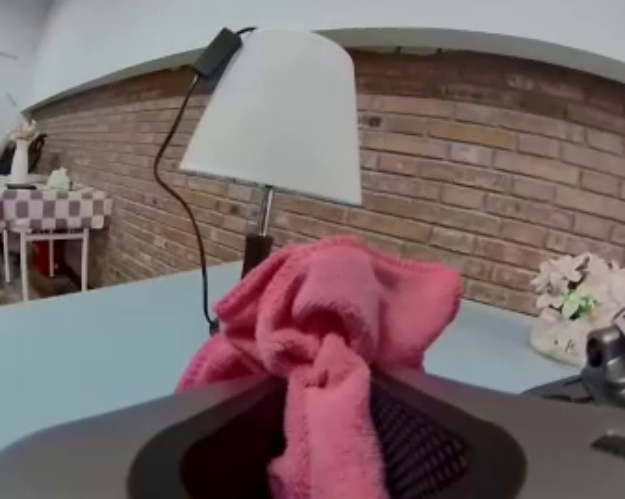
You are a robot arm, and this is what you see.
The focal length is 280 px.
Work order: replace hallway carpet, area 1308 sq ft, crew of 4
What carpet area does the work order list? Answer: 1308 sq ft
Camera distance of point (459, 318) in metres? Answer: 0.563
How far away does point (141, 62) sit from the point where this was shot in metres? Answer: 1.005
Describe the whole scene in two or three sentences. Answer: A gripper at the bottom of the view holds a bunched pink cloth above a pale blue surface. Behind it are a tilted lamp with a white shade and some pale flowers, set against a brick wall. On the far left is a small table with a checkered covering.
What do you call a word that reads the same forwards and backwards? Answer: A palindrome
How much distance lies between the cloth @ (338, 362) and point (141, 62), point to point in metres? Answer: 1.501
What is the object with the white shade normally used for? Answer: Lighting a room
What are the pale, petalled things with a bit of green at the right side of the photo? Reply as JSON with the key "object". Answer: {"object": "flowers"}
